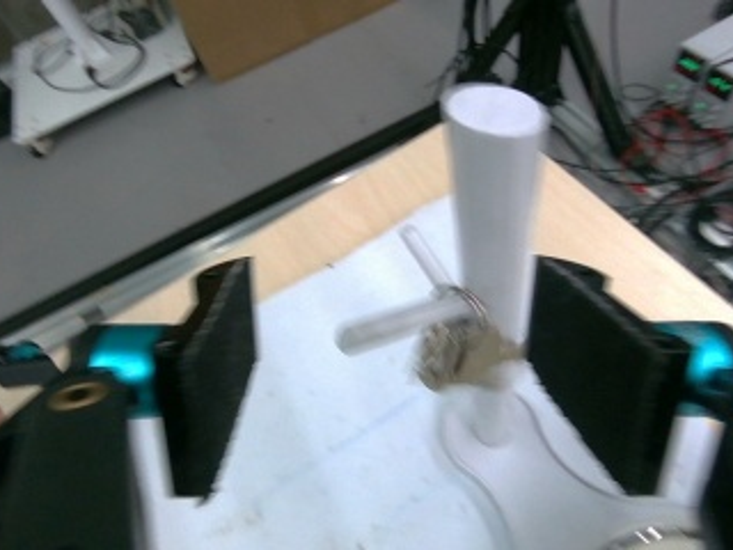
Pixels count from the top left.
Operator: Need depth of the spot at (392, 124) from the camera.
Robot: 1439 millimetres
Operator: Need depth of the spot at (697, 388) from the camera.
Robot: 76 millimetres
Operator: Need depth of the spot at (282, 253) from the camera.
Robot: 456 millimetres
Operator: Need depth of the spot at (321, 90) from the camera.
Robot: 1591 millimetres
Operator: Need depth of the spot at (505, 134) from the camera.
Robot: 94 millimetres
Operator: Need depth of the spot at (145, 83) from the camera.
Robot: 1670 millimetres
